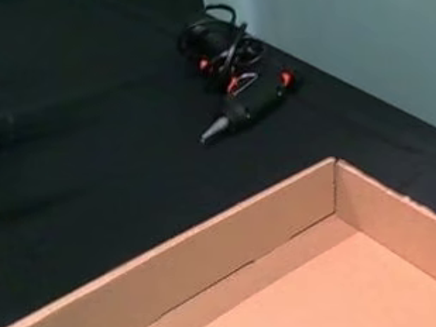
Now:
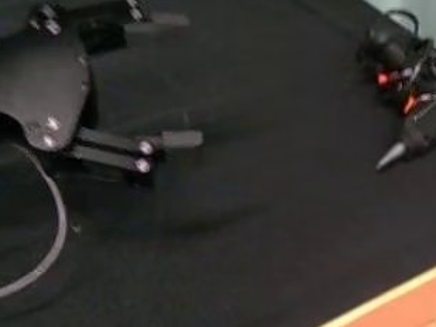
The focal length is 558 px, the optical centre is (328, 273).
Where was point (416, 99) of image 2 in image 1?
[237, 79]
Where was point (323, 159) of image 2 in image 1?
[150, 141]
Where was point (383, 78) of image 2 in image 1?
[204, 63]
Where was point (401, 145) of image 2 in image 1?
[224, 119]
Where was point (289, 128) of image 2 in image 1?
[117, 119]
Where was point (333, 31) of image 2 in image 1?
[164, 35]
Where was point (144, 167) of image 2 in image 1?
out of view
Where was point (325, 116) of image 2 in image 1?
[153, 105]
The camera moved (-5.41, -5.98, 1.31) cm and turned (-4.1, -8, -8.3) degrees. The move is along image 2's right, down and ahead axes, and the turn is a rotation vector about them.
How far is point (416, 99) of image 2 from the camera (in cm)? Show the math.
Match in image 1: (237, 79)
Lens distortion: small
With the camera's turn undone = (237, 79) rotated by (4.1, 8, 8.3) degrees = (346, 29)
Disparity in x = 346 - 416 = -70 px
Pixels from centre = 346 - 328 = 18 px
Depth = (focal length × move right - pixels from centre × move ahead) / disparity = (558 × (-5.41) - 18 × 1.31) / (-70) = (-3018.78 - 23.58) / (-70) = -3042.36 / (-70) = 43.5 cm
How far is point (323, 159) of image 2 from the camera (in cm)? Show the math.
Match in image 1: (150, 141)
Lens distortion: small
With the camera's turn undone = (150, 141) rotated by (4.1, 8, 8.3) degrees = (253, 84)
Disparity in y = 84 - 159 = -75 px
Pixels from centre = 84 - 273 = -189 px
Depth = (focal length × move down - pixels from centre × move ahead) / disparity = (558 × (-5.98) - (-189) × 1.31) / (-75) = (-3336.84 - (-247.59)) / (-75) = -3089.25 / (-75) = 41.2 cm
